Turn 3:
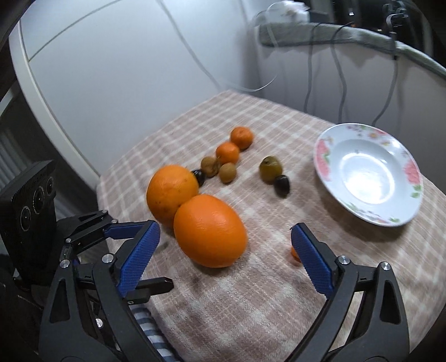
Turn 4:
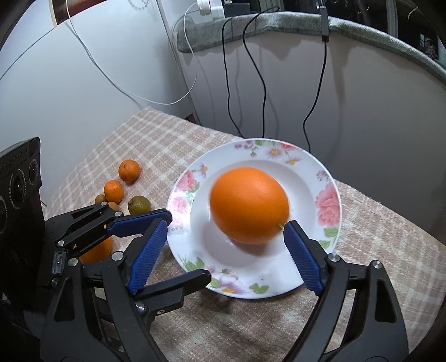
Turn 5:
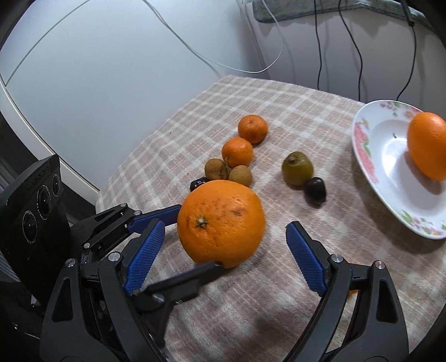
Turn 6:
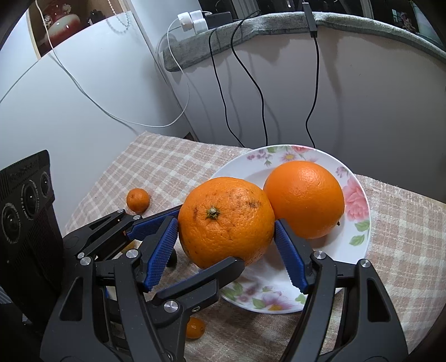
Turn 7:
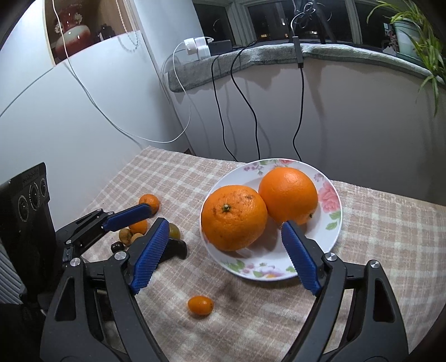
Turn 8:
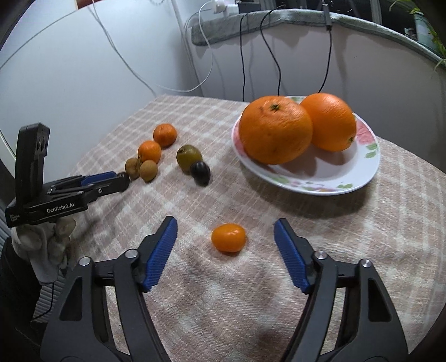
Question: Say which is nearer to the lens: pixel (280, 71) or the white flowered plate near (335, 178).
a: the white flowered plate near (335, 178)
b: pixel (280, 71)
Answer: a: the white flowered plate near (335, 178)

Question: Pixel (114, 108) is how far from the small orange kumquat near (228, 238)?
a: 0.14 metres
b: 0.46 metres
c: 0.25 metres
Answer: b: 0.46 metres

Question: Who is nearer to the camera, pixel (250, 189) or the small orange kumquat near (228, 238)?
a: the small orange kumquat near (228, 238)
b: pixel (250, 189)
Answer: a: the small orange kumquat near (228, 238)

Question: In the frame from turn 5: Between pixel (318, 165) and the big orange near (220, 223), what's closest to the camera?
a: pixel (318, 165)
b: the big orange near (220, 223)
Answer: b: the big orange near (220, 223)

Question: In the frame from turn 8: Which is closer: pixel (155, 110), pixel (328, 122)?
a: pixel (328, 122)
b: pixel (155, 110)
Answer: a: pixel (328, 122)

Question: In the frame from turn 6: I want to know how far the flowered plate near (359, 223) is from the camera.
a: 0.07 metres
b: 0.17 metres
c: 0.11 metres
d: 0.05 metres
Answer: c: 0.11 metres

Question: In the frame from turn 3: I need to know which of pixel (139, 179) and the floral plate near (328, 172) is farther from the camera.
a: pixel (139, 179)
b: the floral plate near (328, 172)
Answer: a: pixel (139, 179)

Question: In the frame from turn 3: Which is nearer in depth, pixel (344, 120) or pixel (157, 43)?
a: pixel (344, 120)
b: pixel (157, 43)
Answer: b: pixel (157, 43)

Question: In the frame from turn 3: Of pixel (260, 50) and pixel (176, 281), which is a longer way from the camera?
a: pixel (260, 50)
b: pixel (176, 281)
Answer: a: pixel (260, 50)

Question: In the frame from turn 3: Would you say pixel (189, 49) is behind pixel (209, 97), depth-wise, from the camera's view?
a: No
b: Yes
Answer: a: No

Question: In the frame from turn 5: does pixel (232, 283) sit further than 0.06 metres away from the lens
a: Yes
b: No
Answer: a: Yes

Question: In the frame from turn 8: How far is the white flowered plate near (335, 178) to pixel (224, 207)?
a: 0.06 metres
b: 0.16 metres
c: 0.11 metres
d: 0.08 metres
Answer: c: 0.11 metres

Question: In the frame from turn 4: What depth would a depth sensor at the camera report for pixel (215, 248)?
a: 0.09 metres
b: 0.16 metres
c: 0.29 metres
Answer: b: 0.16 metres

